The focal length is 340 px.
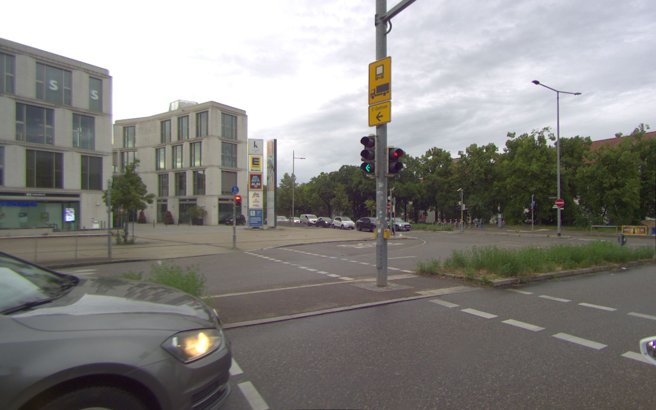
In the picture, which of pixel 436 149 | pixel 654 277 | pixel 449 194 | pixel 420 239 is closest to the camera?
pixel 654 277

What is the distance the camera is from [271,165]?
123ft

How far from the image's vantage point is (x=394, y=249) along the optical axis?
52.1 feet

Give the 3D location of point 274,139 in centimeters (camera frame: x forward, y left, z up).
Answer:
(3722, 620, 719)

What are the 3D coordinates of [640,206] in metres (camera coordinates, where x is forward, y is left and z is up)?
(45.40, -41.80, 0.13)

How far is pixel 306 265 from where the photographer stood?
34.9 feet

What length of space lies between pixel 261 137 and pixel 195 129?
630 inches

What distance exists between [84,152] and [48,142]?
9.95ft

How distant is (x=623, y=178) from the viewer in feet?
129

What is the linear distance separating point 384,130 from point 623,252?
32.9 ft

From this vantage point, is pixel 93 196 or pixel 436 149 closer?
pixel 93 196

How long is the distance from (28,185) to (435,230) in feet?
126

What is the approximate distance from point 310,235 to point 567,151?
4588cm

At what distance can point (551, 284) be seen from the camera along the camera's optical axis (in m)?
7.57

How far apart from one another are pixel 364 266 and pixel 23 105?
37.1m

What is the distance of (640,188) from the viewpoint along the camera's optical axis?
4481 cm

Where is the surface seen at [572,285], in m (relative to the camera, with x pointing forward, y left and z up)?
(7.53, -5.41, -1.67)

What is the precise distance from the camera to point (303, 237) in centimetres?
2309

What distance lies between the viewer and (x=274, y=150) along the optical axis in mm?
37289

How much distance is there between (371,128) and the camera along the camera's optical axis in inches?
294

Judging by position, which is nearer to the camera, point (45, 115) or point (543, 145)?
point (45, 115)

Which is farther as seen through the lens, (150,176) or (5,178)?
(150,176)

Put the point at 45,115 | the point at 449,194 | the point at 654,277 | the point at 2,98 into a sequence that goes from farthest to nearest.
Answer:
the point at 449,194 > the point at 45,115 > the point at 2,98 > the point at 654,277
